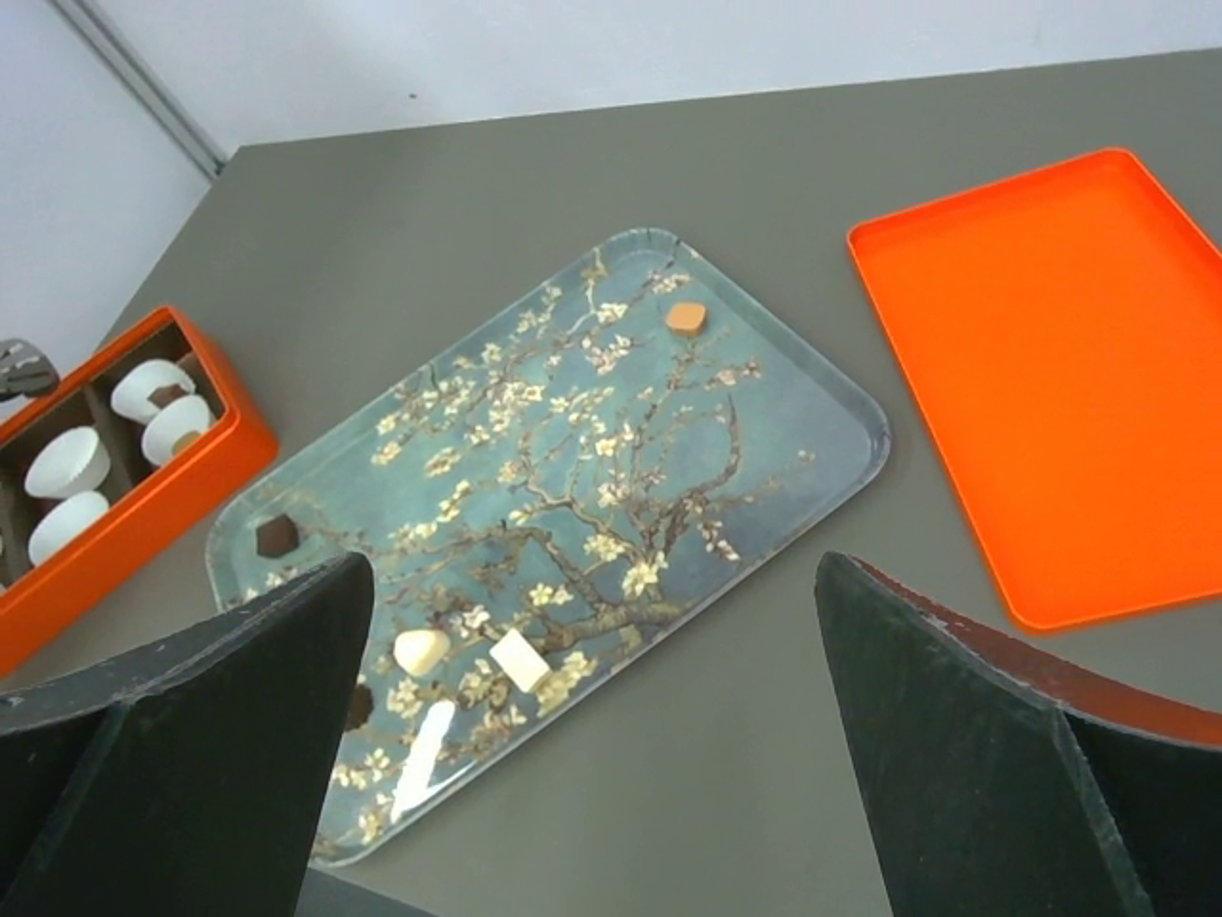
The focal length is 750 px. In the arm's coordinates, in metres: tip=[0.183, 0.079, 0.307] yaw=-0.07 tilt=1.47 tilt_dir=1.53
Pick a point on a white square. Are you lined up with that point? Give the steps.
White square: at (510, 654)
Going straight down, the gripper lands at: (761, 812)
Gap right in the picture ~ -0.139 m
Gap up in the picture ~ 0.092 m
Picture right, in the arm's axes = (cos(yaw), sin(yaw)) = (cos(-0.07), sin(-0.07)) = (0.998, -0.070)
Picture up, in the arm's axes = (-sin(yaw), cos(yaw)) = (0.070, 0.998)
Move = gap right * picture right + gap up * picture up = -0.139 * (0.998, -0.070) + 0.092 * (0.070, 0.998) = (-0.132, 0.102) m
Target = tip + move = (0.183, 0.079) + (-0.132, 0.102) = (0.051, 0.181) m
Length of the move = sqrt((-0.132)**2 + 0.102**2) = 0.167 m
Lined up (within 0.02 m)? 0.167 >= 0.02, so no
